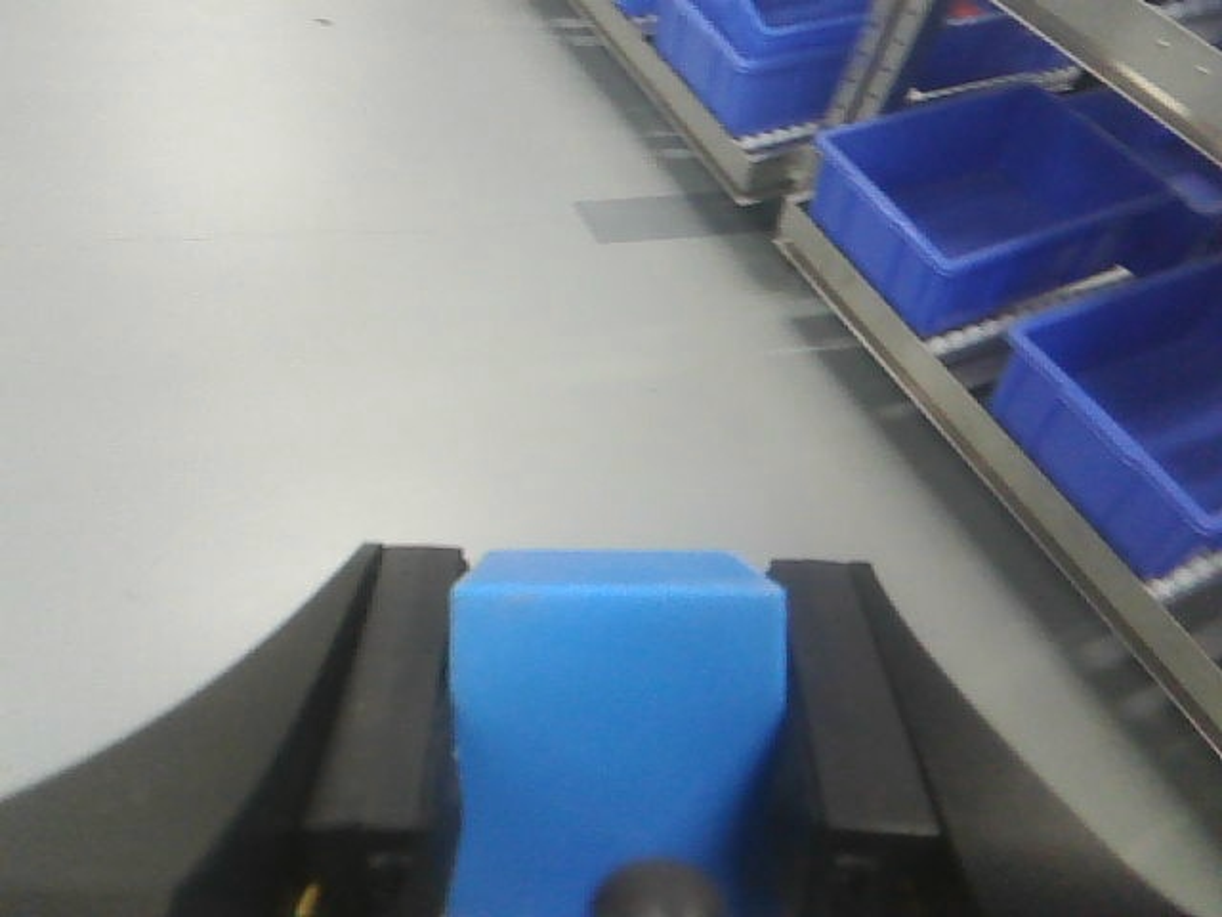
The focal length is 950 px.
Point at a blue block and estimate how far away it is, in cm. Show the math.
Location: (621, 726)
Edge pixels: (618, 865), (620, 550)
Span in the image = sqrt((620 - 618)**2 + (865 - 550)**2) = 315 px
True span ~ 3.4 cm
Depth = focal length * true span / span in the image = 950 * 3.4 / 315 = 10.3 cm
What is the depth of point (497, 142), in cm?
194.6
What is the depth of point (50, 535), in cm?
118.4
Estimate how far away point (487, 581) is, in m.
0.10
